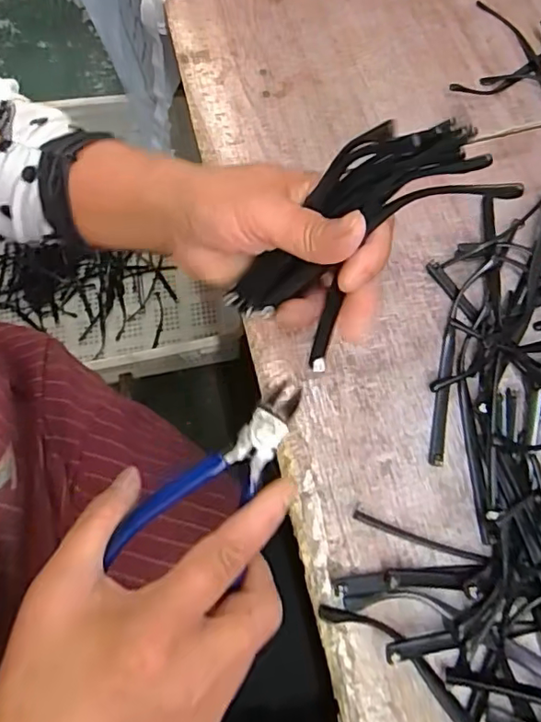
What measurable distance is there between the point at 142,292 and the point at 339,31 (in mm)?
782

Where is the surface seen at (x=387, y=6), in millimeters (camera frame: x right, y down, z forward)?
(103, -310, 409)

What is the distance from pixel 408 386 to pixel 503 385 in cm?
6.4

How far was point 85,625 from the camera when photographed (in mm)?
257

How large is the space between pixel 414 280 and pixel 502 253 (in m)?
0.068

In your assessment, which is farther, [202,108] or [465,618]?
[202,108]

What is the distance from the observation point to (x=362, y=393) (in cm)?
36.7

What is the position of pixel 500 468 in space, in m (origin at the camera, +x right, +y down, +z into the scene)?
(0.138, 0.057, 0.348)

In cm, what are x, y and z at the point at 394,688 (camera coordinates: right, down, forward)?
(6.9, 16.0, 35.3)

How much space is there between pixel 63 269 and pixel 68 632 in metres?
0.948

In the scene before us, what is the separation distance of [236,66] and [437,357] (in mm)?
271

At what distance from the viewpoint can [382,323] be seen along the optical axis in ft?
1.221

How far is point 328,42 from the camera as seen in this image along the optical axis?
40.2 cm

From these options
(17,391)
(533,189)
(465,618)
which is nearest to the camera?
(465,618)

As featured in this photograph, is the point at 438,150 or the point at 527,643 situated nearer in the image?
the point at 438,150

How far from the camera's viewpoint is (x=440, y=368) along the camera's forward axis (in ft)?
1.207

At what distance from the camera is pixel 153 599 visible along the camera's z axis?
10.21 inches

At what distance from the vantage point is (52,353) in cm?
46.1

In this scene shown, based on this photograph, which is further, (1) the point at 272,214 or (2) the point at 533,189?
(2) the point at 533,189

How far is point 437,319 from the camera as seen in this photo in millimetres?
373

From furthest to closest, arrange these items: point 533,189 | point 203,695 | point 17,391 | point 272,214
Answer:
point 17,391 → point 533,189 → point 203,695 → point 272,214

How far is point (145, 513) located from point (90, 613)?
0.128ft

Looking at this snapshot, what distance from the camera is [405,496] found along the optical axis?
1.185 ft
